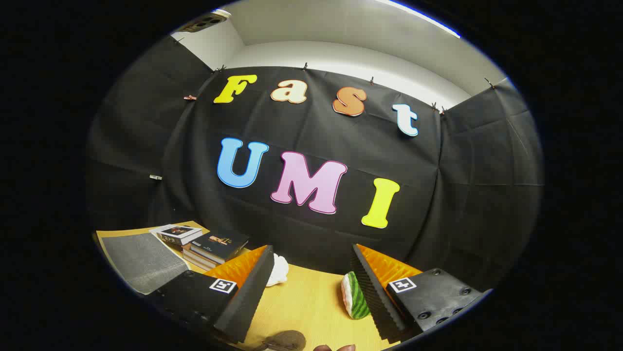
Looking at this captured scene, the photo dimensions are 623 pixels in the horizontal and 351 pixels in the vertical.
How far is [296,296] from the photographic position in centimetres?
43.0

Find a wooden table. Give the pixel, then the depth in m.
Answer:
(311, 302), 0.411 m

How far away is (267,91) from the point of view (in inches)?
33.98

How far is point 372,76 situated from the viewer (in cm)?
90.7

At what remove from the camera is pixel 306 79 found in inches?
34.51

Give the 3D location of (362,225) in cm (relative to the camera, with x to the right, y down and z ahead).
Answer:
(25.4, 28.3, 83.9)

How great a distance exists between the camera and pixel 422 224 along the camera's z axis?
2.798ft

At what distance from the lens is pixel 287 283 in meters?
0.508

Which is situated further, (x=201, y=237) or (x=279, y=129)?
(x=279, y=129)

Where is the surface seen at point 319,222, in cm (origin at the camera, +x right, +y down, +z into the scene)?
(1.4, 24.8, 83.4)

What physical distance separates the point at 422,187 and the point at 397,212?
257 mm

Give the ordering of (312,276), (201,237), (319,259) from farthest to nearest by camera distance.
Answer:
(319,259), (312,276), (201,237)

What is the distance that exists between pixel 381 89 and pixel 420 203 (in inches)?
36.69

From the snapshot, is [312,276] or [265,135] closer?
[312,276]

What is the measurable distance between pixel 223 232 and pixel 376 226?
2.635 feet

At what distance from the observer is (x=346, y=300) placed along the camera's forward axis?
1.214 ft

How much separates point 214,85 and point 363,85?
3.804 ft

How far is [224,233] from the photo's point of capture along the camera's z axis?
23.47 inches
